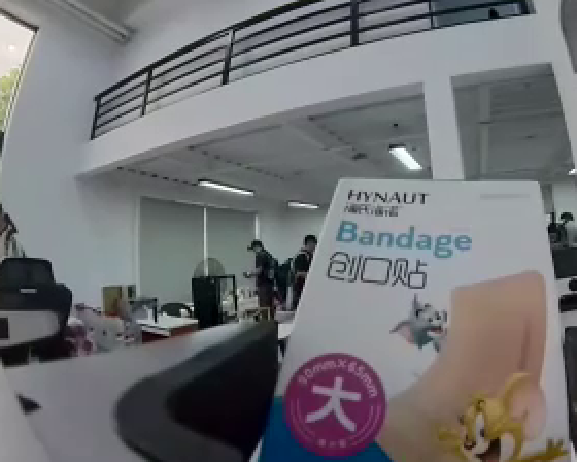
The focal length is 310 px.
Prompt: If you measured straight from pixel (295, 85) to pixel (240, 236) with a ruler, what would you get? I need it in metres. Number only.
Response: 4.355

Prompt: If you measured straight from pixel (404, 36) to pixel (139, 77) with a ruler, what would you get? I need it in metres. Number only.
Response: 3.834

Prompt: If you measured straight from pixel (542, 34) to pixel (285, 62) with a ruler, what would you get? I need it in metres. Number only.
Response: 2.327

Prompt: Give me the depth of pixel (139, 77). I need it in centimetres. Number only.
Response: 427.5

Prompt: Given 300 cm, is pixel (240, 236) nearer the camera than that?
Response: no

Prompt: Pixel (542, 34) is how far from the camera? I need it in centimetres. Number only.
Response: 136.6

